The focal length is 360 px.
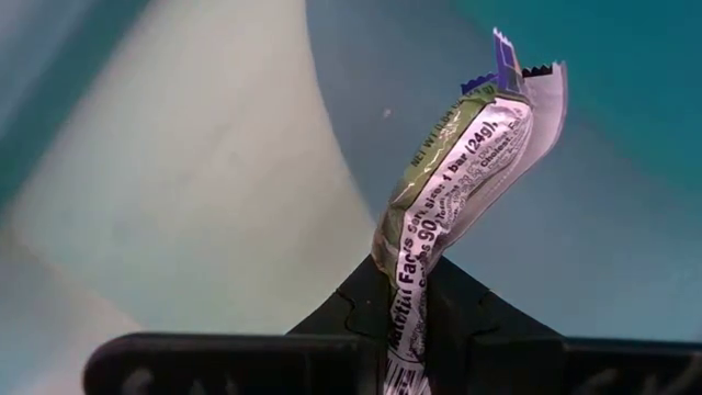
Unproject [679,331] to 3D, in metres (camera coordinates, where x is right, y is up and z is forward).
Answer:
(0.121, -0.048, 0.131)

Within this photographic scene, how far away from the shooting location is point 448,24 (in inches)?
4.84

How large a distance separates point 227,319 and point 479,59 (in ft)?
0.42

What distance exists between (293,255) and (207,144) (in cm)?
4.9

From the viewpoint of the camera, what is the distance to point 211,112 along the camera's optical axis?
0.404ft

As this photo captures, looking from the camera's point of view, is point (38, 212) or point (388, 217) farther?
point (38, 212)

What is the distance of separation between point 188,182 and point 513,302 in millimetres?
125

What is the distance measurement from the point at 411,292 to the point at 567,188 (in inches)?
3.26

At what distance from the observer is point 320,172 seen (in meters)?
0.13

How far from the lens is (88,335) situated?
0.13 metres

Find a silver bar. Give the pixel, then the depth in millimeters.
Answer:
(461, 188), 82 millimeters

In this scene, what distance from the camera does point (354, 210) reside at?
12.7 cm

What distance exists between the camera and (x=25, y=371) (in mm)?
131

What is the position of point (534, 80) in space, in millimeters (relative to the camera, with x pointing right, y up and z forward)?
(44, 29, 85)

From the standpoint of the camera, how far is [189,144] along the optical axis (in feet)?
0.41

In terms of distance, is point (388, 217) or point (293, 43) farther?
point (293, 43)

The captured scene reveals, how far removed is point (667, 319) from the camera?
0.13 metres
